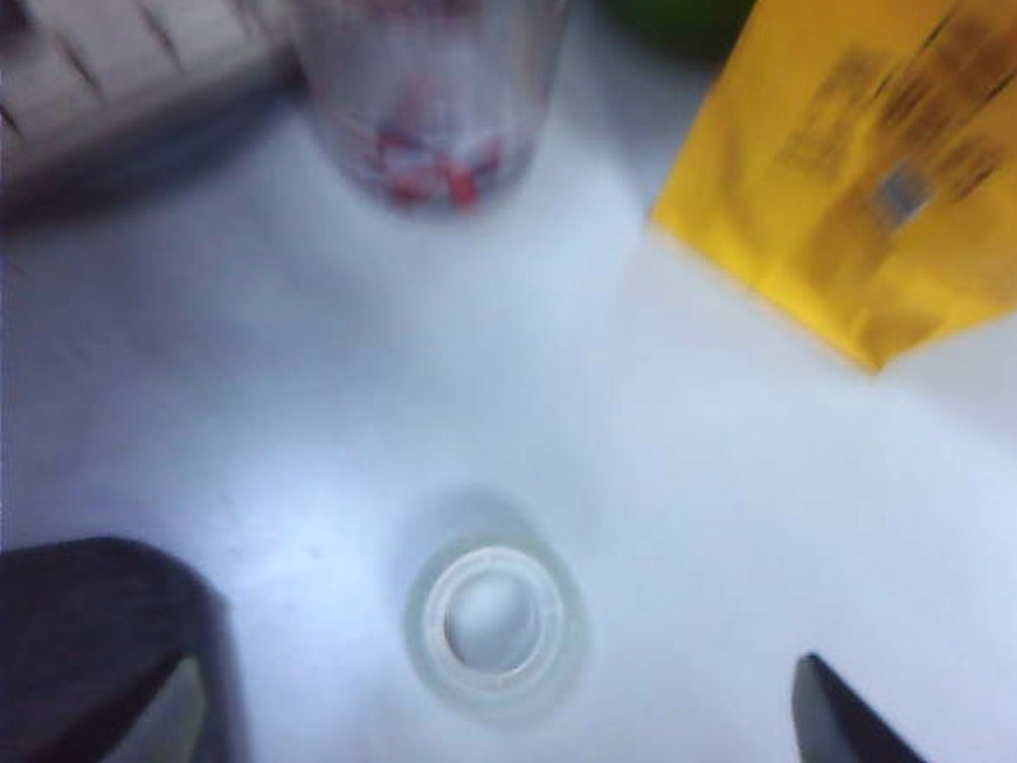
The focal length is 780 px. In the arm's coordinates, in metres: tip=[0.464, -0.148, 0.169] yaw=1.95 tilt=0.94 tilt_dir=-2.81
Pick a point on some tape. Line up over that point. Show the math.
Tape: pixel (497, 627)
Going straight down, the gripper lands at: (493, 691)
Offset right in the image ~ 0.000 m
Offset up in the image ~ 0.016 m
Image right, in the arm's axes = (cos(yaw), sin(yaw)) = (cos(1.95), sin(1.95)) = (-0.370, 0.929)
Image up, in the arm's axes = (-sin(yaw), cos(yaw)) = (-0.929, -0.370)
Move = offset right * image right + offset up * image up = 0.000 * (-0.370, 0.929) + 0.016 * (-0.929, -0.370) = (-0.015, -0.006) m
New position = tip + move = (0.464, -0.148) + (-0.015, -0.006) = (0.449, -0.154) m
Length of the move = sqrt((-0.015)**2 + (-0.006)**2) = 0.016 m
Lined up before the move (within 0.02 m)? 0.016 < 0.02, so yes
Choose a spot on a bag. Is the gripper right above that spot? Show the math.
Bag: pixel (900, 160)
Going straight down, the gripper lands at: (493, 691)
Offset right in the image ~ 0.090 m
Offset up in the image ~ 0.119 m
Image right, in the arm's axes = (cos(yaw), sin(yaw)) = (cos(1.95), sin(1.95)) = (-0.370, 0.929)
Image up, in the arm's axes = (-sin(yaw), cos(yaw)) = (-0.929, -0.370)
Move = offset right * image right + offset up * image up = 0.090 * (-0.370, 0.929) + 0.119 * (-0.929, -0.370) = (-0.144, 0.040) m
New position = tip + move = (0.464, -0.148) + (-0.144, 0.040) = (0.320, -0.108) m
Length of the move = sqrt((-0.144)**2 + 0.040**2) = 0.149 m
Lined up (within 0.02 m)? 0.149 >= 0.02, so no
